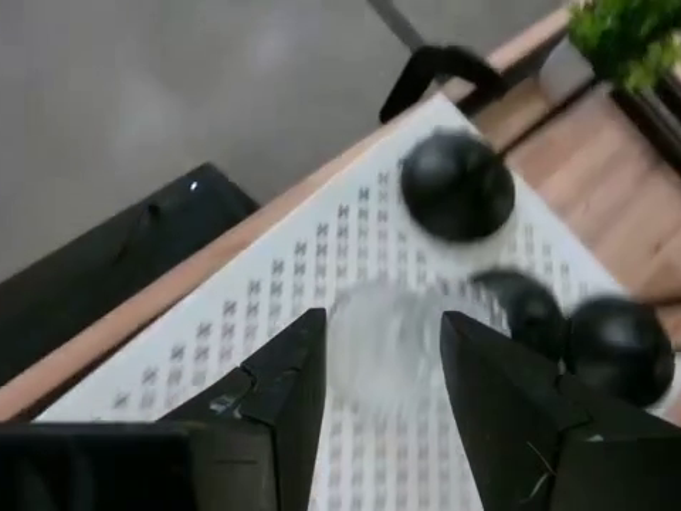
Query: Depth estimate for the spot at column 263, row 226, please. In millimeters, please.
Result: Roughly 392 millimeters
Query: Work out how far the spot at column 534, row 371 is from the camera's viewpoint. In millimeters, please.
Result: Roughly 73 millimeters
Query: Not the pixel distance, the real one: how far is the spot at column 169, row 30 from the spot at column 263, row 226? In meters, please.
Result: Roughly 1.225 meters
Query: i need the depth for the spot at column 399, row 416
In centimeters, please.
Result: Roughly 23.2 centimeters
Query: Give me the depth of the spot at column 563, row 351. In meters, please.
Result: Roughly 0.251 meters
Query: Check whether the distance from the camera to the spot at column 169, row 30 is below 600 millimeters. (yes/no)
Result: No
